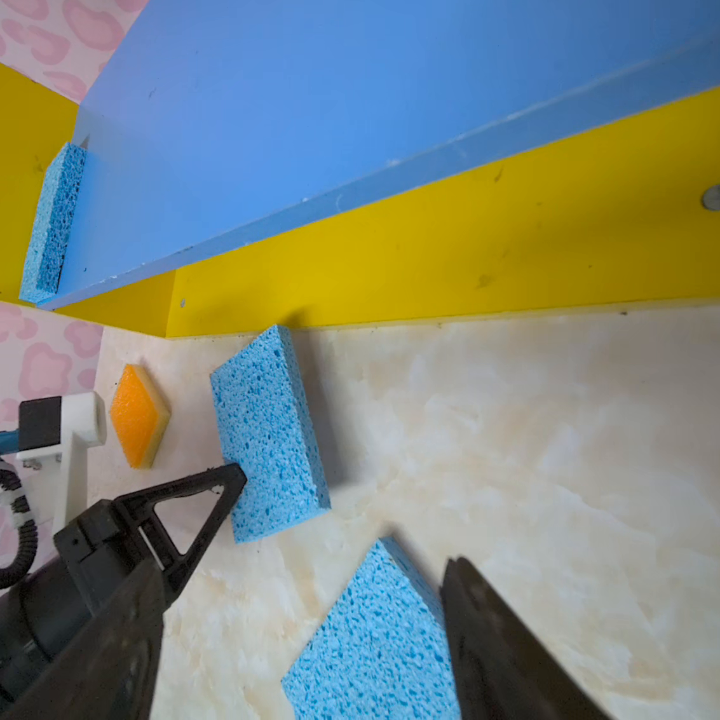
<question>Viewing the camera frame correctly, on which side of the gripper is the orange sponge at (136, 411), right or left?</question>
<answer>left</answer>
<question>Using screen coordinates where y increases downward, is the dy needed to move a cursor from the light blue sponge at (60, 186) to the orange sponge at (136, 411) positive or negative?</question>
<answer>positive</answer>
<question>In an unaltered print of this photo, which half, right or left, should you tell a friend to check for the orange sponge at (136, 411)?</question>
<answer>left</answer>
